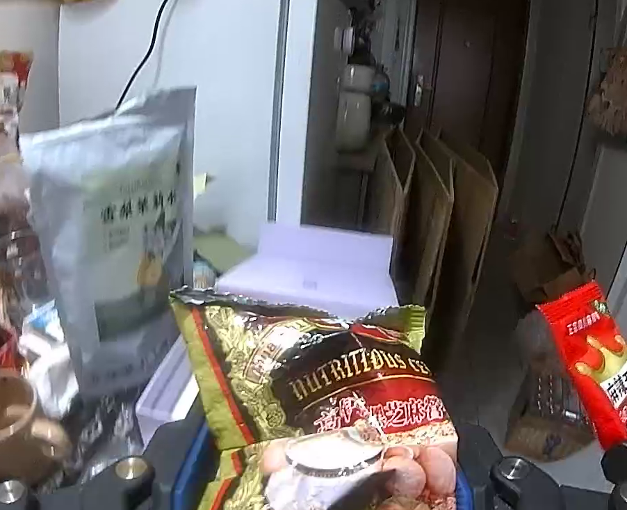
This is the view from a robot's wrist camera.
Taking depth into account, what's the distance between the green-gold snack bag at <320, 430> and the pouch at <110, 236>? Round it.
33 cm
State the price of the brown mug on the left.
Can't tell from a photo.
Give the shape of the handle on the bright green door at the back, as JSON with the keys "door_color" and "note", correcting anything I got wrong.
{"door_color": "dark brown", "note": "The door at the back is dark brown, not bright green; its handle is too small to describe its shape reliably."}
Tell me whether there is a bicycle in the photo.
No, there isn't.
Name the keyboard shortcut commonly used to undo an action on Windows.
Ctrl+Z
